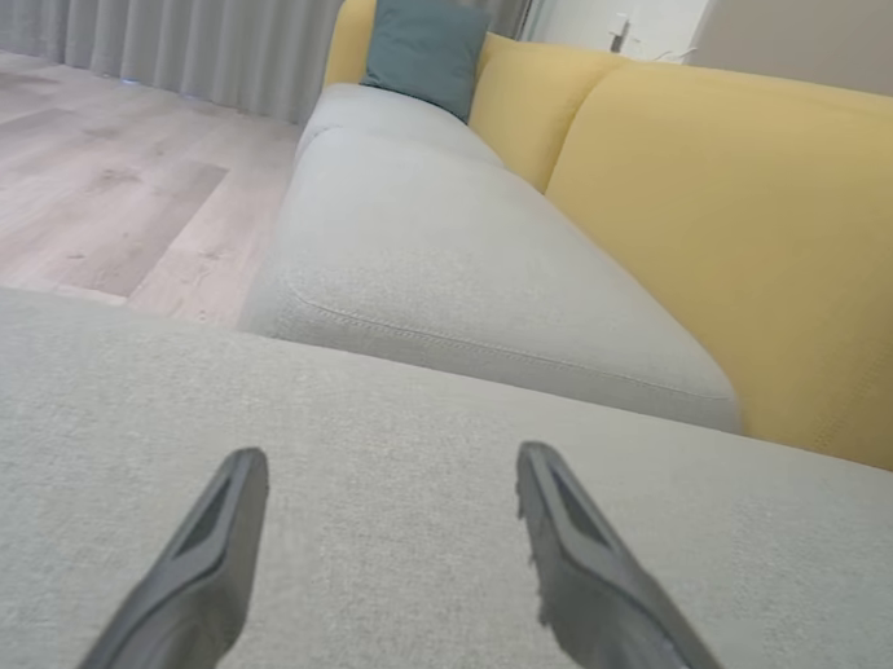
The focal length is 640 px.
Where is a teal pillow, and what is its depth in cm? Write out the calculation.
Location: (421, 45)
Edges: (370, 38), (478, 62)
Size in the image = √((478 − 370)² + (62 − 38)²) = 111 px
Actual size ≈ 44.2 cm
Distance from the camera = focal length × actual size / size in the image = 640 × 44.2 / 111 = 254.8 cm
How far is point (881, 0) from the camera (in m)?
1.06
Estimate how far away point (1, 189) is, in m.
1.55
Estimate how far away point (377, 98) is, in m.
2.14
